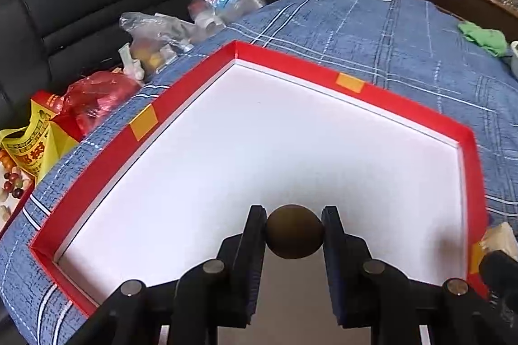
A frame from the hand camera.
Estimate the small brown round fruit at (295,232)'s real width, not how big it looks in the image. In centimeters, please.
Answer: 2.2 centimeters
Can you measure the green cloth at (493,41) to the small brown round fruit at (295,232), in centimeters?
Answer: 62.1 centimeters
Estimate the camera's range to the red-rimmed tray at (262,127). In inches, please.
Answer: 8.5 inches
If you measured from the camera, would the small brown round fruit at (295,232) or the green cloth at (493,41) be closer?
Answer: the small brown round fruit
